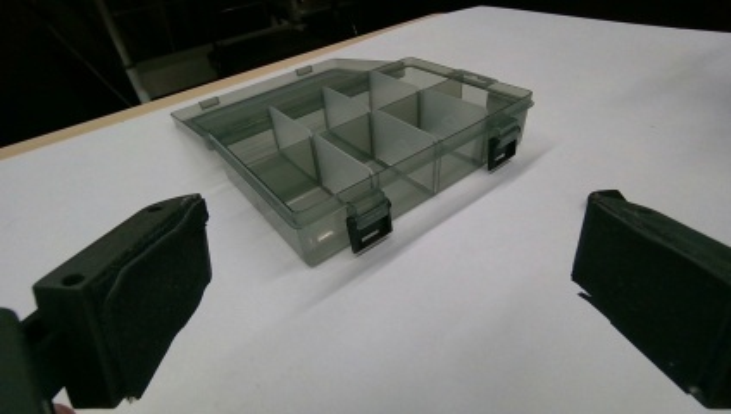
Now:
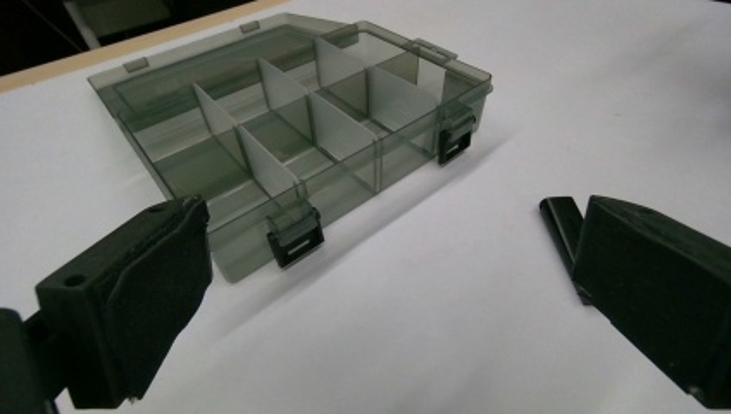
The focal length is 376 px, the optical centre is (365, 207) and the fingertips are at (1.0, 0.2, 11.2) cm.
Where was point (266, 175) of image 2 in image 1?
[337, 177]
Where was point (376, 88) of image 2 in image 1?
[427, 108]
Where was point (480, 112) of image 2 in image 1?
[522, 126]
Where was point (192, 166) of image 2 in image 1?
[270, 176]
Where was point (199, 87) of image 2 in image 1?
[274, 108]
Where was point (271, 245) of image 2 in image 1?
[349, 230]
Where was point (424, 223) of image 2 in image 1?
[481, 218]
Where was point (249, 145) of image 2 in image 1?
[323, 151]
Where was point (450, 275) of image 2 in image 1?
[510, 258]
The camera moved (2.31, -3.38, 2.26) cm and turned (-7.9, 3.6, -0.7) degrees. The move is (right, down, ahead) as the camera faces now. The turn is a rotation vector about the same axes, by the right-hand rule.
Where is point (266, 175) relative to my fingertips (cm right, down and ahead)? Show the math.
Same point in image 1: (337, 177)
Lens distortion: small
With the camera's turn undone = (337, 177) rotated by (7.9, -3.6, 0.7) degrees = (313, 123)
Disparity in y = 123 - 175 = -52 px
Pixels from centre = 123 - 207 = -84 px
Depth = (focal length * move down - pixels from centre * move ahead) / disparity = (376 * (-3.38) - (-84) * 2.26) / (-52) = (-1270.88 - (-189.84)) / (-52) = -1081.04 / (-52) = 20.8 cm
Right of the camera = (x - centre x) * depth / focal length = (266 - 365) * 20.8 / 376 = -5.5 cm
Down from the camera = (y - centre y) * depth / focal length = (175 - 207) * 20.8 / 376 = -1.8 cm
From the fingertips = (right, down, depth) - fingertips = (-5.5, -1.8, 20.8) - (1.0, 0.2, 11.2) = (-6.5, -2.0, 9.6) cm
Between the fingers? no
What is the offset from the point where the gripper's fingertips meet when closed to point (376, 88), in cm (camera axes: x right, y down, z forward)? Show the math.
Same point in image 1: (427, 108)
Lens distortion: small
With the camera's turn undone = (427, 108) rotated by (7.9, -3.6, 0.7) degrees = (407, 52)
Disparity in y = 52 - 88 = -36 px
Pixels from centre = 52 - 207 = -155 px
Depth = (focal length * move down - pixels from centre * move ahead) / disparity = (376 * (-3.38) - (-155) * 2.26) / (-36) = (-1270.88 - (-350.3)) / (-36) = -920.58 / (-36) = 25.6 cm
Right of the camera = (x - centre x) * depth / focal length = (376 - 365) * 25.6 / 376 = 0.7 cm
Down from the camera = (y - centre y) * depth / focal length = (88 - 207) * 25.6 / 376 = -8.1 cm
From the fingertips = (right, down, depth) - fingertips = (0.7, -8.1, 25.6) - (1.0, 0.2, 11.2) = (-0.3, -8.3, 14.4) cm
Between the fingers? no
